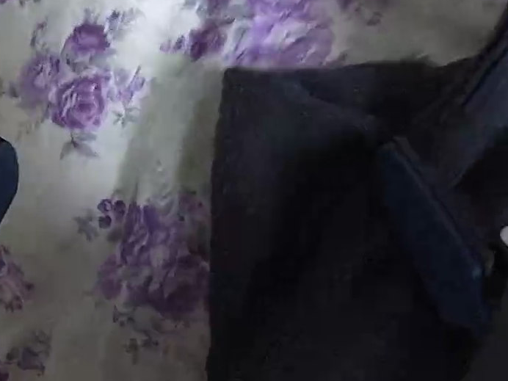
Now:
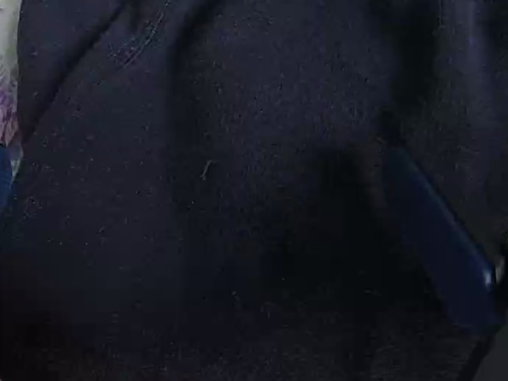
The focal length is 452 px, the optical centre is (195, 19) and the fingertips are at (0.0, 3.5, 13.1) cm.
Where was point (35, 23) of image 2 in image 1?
[252, 163]
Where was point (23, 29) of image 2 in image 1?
[225, 162]
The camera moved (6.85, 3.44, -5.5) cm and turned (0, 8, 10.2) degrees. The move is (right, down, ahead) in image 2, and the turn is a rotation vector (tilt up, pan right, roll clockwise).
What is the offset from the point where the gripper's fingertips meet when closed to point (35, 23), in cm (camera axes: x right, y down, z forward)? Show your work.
Match in image 1: (252, 163)
Lens distortion: small
With the camera's turn undone = (252, 163) rotated by (0, -8, -10.2) degrees = (213, 155)
Shift in x = 213 - 35 = 178 px
Pixels from centre = 213 - 195 = 18 px
Depth = (focal length * move right - pixels from centre * move ahead) / shift = (452 * 6.85 - 18 * (-5.5)) / 178 = (3096.2 - (-99)) / 178 = 3195.2 / 178 = 18.0 cm
Right of the camera: about -6.6 cm
Down from the camera: about 0.2 cm
Offset = (right, down, depth) - fingertips = (-6.6, 0.2, 18.0) - (0.0, 3.5, 13.1) = (-6.6, -3.3, 4.9) cm
Between the fingers? no
